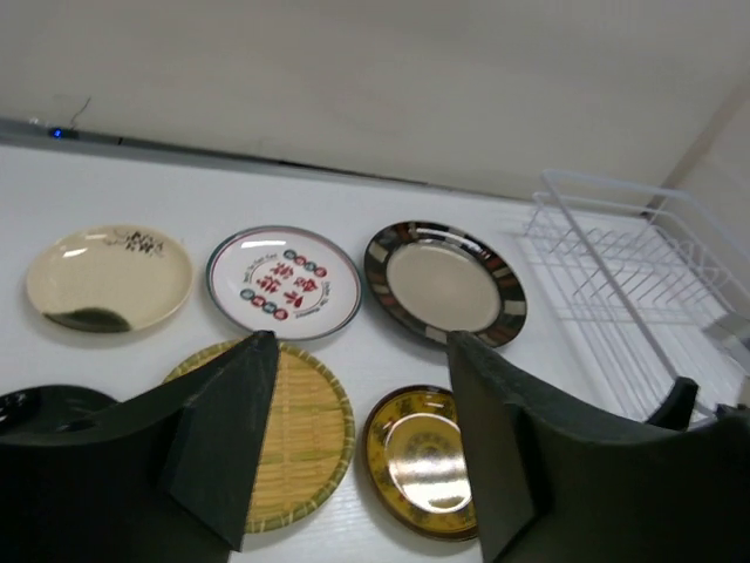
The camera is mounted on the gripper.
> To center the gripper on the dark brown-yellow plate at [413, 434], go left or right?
right
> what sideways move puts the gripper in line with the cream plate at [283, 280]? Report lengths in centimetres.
10.5 centimeters left
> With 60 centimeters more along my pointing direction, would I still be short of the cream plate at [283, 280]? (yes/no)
no
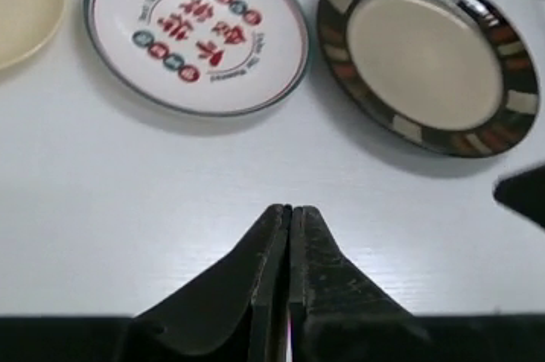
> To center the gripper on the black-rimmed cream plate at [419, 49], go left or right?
right
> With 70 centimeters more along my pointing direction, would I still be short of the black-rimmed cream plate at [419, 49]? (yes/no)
no
